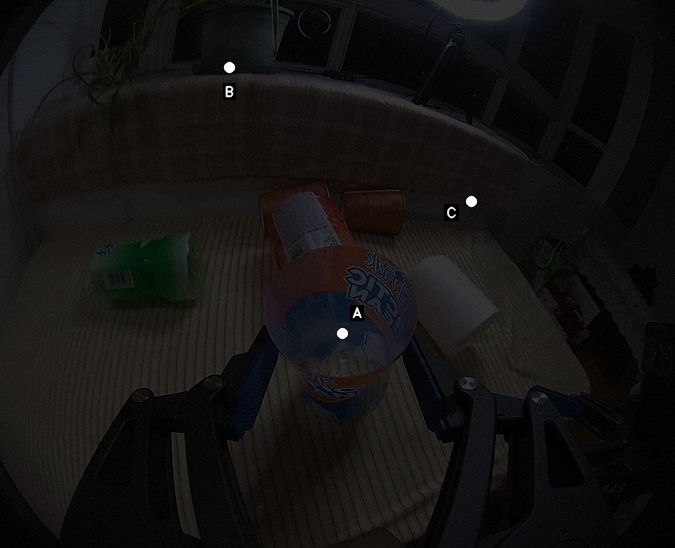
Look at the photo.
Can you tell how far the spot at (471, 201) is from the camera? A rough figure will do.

It's about 45 centimeters away.

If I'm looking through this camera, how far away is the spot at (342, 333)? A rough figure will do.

Looks like 15 centimeters.

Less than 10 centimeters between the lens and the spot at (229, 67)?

nope

